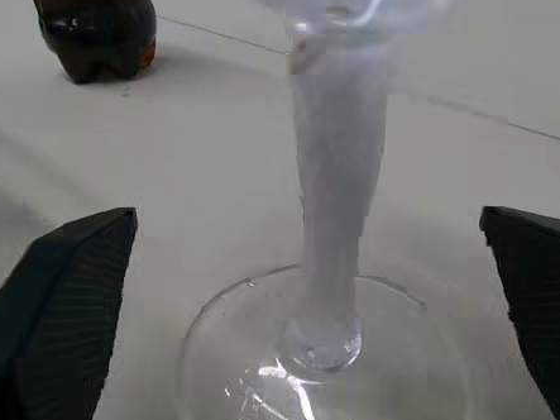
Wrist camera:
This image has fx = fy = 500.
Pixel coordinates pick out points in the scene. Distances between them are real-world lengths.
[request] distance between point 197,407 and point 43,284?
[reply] 65 mm.
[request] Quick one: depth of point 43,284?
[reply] 64 mm.
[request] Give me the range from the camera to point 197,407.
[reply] 117 mm.
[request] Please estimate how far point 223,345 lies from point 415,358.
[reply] 48 mm.
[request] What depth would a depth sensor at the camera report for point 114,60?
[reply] 270 mm.
